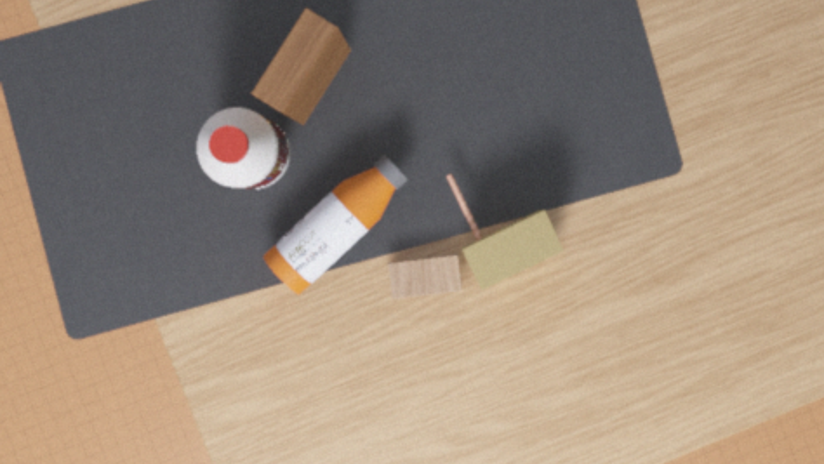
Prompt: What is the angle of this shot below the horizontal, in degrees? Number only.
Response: 88

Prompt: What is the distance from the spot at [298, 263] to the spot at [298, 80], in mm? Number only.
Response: 176

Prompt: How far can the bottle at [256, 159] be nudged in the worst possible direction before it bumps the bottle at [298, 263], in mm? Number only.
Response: 42

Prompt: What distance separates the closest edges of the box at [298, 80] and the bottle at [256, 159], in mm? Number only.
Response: 11

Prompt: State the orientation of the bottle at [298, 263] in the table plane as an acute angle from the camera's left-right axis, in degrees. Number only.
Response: 43

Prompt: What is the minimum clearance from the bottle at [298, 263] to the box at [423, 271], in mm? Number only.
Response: 33

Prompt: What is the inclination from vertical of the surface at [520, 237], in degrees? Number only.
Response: 90

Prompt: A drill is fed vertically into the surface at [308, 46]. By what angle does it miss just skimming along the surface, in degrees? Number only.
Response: 90

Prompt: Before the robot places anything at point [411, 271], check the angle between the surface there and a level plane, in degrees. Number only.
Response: 0

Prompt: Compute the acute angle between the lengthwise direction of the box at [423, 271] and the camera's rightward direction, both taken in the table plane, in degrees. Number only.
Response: 7

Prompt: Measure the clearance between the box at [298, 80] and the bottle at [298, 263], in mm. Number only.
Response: 62

